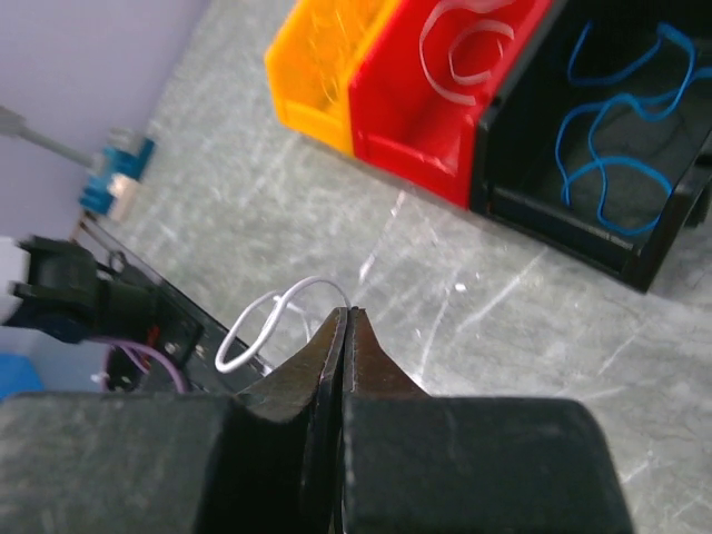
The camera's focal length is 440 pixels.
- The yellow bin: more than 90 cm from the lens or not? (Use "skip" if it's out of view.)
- No
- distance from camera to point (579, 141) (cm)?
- 30.2 cm
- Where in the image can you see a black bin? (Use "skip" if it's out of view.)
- (524, 205)
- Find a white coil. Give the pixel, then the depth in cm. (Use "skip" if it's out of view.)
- (467, 50), 38.0 cm
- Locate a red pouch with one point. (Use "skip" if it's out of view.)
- skip
